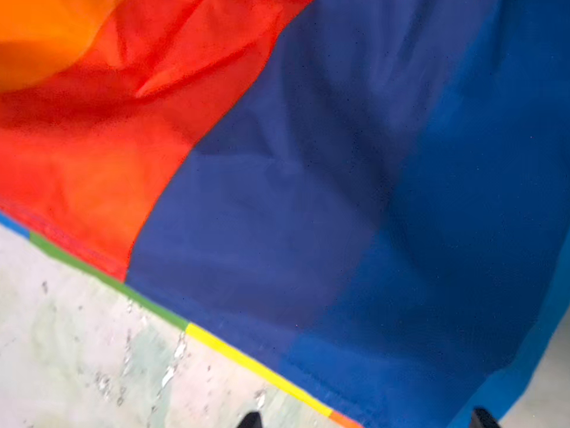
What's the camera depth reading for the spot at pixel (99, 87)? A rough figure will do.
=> Roughly 6 in.
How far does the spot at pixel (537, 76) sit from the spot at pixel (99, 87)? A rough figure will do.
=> Roughly 7 in.
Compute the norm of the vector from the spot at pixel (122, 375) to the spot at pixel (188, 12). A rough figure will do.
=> Roughly 6 in.
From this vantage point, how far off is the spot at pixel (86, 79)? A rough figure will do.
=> Roughly 6 in.
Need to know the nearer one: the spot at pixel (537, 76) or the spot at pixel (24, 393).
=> The spot at pixel (537, 76).
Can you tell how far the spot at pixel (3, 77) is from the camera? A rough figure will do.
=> Roughly 6 in.
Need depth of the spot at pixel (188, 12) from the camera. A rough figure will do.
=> Roughly 6 in.
